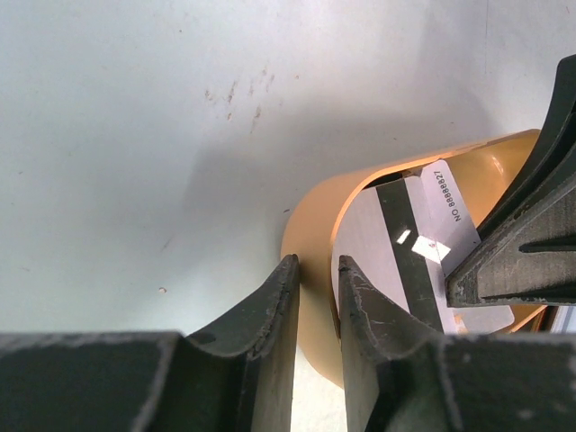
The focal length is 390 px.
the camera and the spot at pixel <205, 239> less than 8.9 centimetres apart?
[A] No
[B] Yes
A

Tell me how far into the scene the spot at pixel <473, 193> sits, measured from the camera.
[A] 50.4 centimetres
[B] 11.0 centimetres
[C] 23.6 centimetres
C

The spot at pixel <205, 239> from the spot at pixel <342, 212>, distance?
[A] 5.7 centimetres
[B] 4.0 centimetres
A

